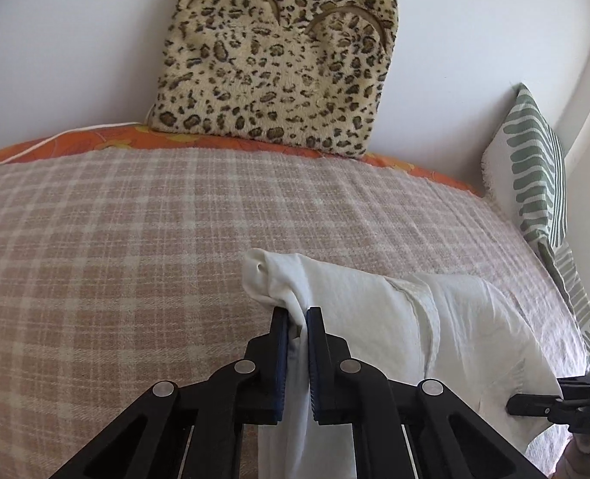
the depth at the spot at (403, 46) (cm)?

41.3 cm.

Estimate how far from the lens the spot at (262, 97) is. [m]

0.356 m.

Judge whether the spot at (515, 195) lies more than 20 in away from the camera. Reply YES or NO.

YES.

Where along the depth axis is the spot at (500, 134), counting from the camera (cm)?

60.0 cm.

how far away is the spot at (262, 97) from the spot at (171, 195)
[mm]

214 mm.

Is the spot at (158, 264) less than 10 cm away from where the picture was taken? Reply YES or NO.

NO.

